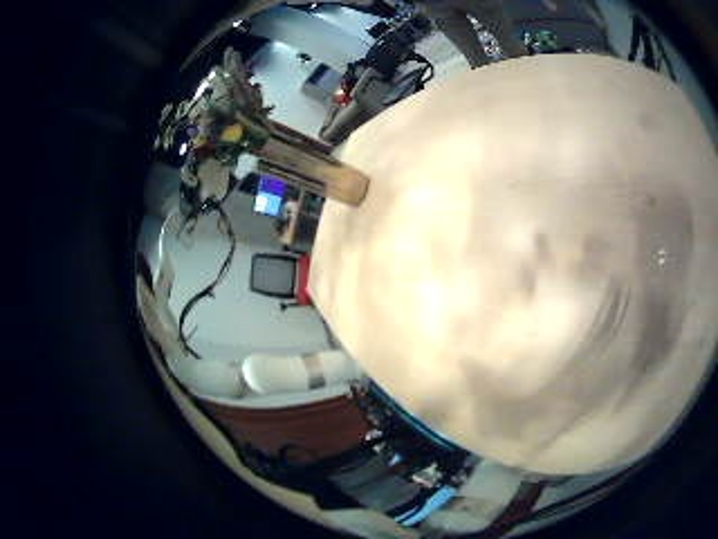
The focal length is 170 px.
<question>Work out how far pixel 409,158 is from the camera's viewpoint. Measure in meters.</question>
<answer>0.338 m from the camera.</answer>
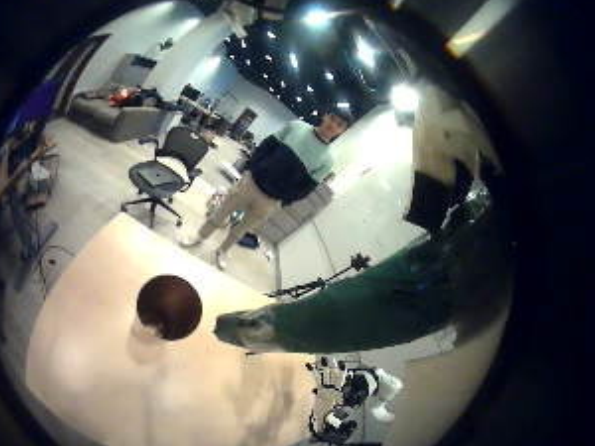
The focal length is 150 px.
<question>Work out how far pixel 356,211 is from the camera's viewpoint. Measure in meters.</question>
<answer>1.814 m from the camera.</answer>
